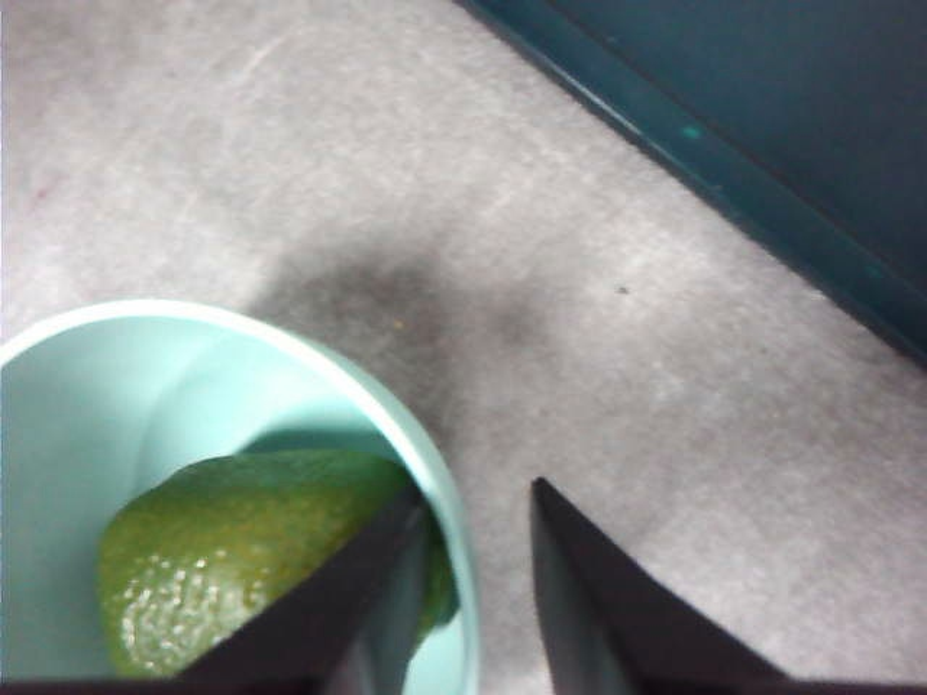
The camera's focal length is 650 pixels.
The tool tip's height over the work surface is 4.1 cm.
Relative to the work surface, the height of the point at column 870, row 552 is 0.0 cm.
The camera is 15.9 cm above the work surface.
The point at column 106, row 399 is 2.8 cm above the work surface.
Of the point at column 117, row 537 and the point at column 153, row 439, the point at column 153, row 439 is lower.
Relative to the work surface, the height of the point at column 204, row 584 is 5.6 cm.
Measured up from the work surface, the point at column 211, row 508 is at 4.9 cm.
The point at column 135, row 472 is 1.8 cm above the work surface.
